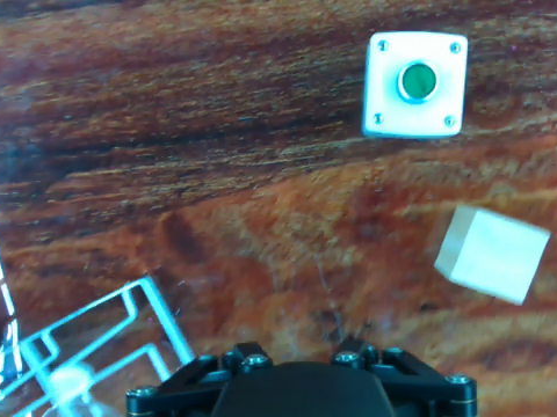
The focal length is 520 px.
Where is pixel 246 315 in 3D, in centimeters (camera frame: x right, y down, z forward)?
(-2.9, 9.9, 48.6)

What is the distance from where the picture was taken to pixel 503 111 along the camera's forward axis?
44.8 cm

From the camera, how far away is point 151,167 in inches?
19.05

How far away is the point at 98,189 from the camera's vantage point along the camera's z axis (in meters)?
0.491

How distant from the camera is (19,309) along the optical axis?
0.506 m

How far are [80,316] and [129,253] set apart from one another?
0.077 m

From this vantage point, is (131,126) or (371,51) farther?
(131,126)

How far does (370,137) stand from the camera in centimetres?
46.1

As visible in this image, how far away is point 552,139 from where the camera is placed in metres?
0.445

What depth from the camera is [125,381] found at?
501mm

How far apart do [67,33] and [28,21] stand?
0.038 meters

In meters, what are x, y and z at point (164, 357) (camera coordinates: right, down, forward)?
(-0.107, 0.140, 0.496)

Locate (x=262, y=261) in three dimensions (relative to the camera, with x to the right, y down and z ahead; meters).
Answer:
(-0.014, 0.048, 0.480)

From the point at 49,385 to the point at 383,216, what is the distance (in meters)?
0.350

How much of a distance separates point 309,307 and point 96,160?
236 millimetres

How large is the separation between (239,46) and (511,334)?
13.89 inches

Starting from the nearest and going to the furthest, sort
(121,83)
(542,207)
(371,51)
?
(371,51), (542,207), (121,83)

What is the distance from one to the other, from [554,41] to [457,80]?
13.0 cm

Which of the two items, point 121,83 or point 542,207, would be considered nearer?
point 542,207

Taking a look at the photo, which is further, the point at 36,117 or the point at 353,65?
the point at 36,117

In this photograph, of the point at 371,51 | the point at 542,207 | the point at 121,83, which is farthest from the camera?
the point at 121,83

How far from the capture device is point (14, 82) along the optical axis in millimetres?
491

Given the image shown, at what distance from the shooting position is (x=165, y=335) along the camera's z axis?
1.622ft
